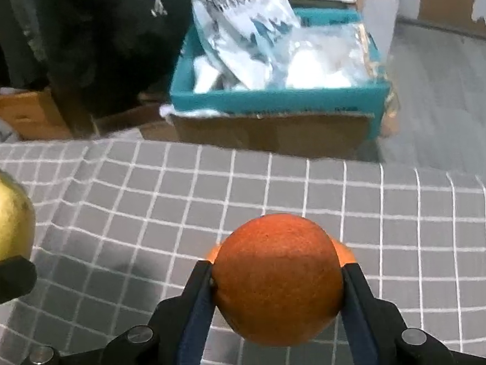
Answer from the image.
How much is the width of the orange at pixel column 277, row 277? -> 4.0 cm
